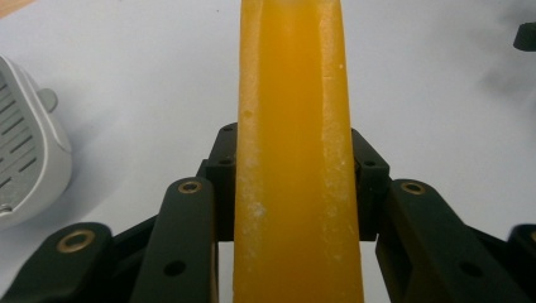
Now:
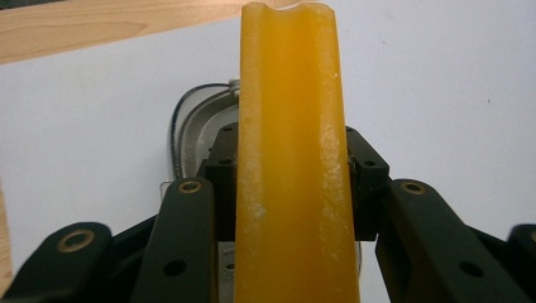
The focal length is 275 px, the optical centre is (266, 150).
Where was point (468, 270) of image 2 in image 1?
on the gripper
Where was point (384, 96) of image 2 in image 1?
[127, 42]
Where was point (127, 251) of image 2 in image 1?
on the gripper
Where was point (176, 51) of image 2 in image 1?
out of view
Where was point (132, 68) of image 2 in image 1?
out of view
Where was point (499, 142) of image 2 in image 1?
[230, 37]
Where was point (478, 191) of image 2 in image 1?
[218, 79]
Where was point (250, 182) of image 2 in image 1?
moved
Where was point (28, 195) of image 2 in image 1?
out of view
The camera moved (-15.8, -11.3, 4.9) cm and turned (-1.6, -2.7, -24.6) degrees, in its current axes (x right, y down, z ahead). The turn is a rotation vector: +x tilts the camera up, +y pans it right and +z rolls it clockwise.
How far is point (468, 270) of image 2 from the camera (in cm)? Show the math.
Same point in image 1: it moves with the camera, so can't triangulate
Estimated depth ≈ 5.2 cm
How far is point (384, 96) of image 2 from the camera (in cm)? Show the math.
Same point in image 1: (127, 42)
Lens distortion: small
Corrected for the turn = (127, 42) rotated by (1.6, 2.7, 24.6) degrees = (199, -10)
Parallax in x = 199 - 384 = -185 px
Pixels from centre = 199 - 266 = -67 px
Depth = (focal length · move right - pixels from centre · move ahead) / parallax = (275 · (-15.8) - (-67) · 4.9) / (-185) = (-4345 - (-328.3)) / (-185) = -4016.7 / (-185) = 21.7 cm
